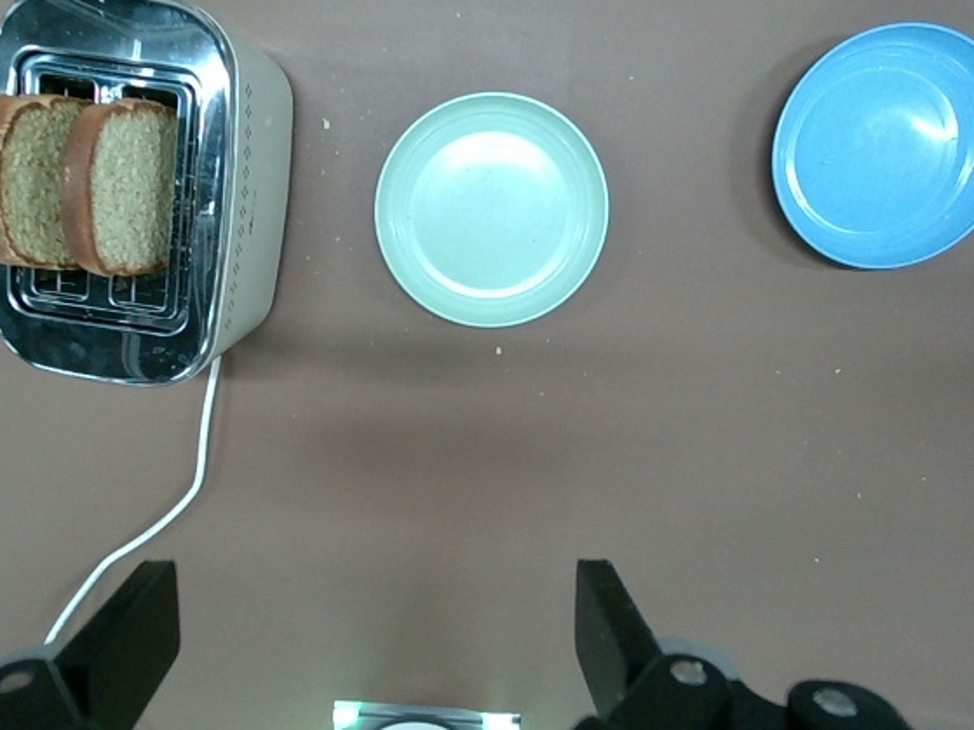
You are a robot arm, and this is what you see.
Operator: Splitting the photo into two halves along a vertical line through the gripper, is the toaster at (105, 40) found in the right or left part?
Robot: left
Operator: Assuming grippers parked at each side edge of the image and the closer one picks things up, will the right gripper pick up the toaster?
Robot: no
